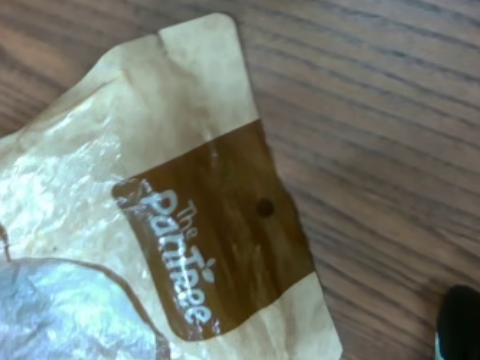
**Question:** Check: the snack bag at pixel (108, 223) lies to the left of the end effector?
**Answer:** yep

**Question:** Along the gripper's forward direction, how far do the fingertips have left to the snack bag at pixel (108, 223)? Measure in m. No need to be exact.
**Answer:** 0.07

